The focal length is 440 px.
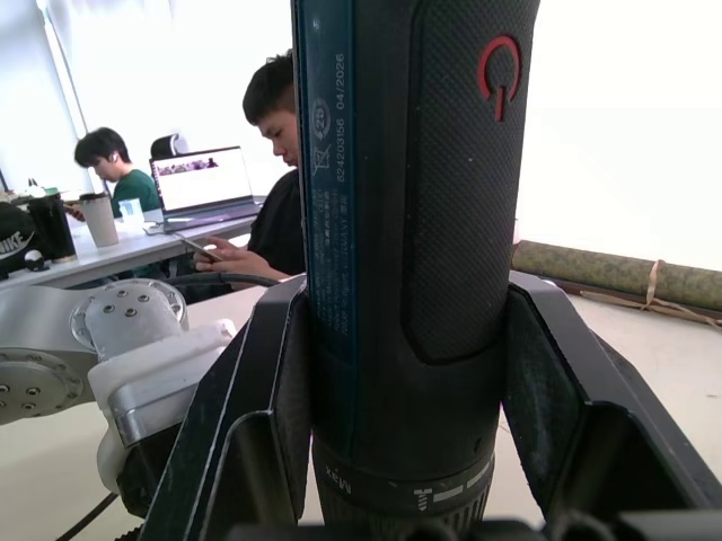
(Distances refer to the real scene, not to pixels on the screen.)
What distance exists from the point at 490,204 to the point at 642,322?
536 mm

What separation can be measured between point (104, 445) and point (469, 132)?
18.4 cm

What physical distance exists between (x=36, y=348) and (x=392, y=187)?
210 mm

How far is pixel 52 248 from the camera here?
105.7cm

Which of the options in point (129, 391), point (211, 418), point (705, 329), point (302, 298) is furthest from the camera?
point (705, 329)

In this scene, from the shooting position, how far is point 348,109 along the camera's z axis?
60mm

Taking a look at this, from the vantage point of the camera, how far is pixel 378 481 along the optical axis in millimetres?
80

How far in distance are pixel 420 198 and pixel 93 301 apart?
0.699 ft

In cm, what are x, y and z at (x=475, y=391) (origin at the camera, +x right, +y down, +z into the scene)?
(2.0, 2.1, 7.6)

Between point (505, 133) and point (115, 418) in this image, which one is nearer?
point (505, 133)

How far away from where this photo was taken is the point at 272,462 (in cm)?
6.1

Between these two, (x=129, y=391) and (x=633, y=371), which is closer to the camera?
(x=633, y=371)

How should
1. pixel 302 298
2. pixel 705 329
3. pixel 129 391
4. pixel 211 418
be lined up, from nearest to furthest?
pixel 211 418 → pixel 302 298 → pixel 129 391 → pixel 705 329

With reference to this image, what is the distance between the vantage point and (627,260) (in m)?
0.573

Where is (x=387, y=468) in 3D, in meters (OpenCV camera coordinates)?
(0.005, 0.036, 0.078)

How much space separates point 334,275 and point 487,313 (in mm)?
26

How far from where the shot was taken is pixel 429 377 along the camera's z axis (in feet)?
0.235

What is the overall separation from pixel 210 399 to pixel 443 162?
0.046 metres

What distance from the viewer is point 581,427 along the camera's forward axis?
58 millimetres

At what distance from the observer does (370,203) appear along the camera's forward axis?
0.063m

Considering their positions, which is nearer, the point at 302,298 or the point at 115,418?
the point at 302,298

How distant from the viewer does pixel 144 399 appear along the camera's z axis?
5.34 inches

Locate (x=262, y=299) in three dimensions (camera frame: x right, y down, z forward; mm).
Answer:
(-18, 6, 80)
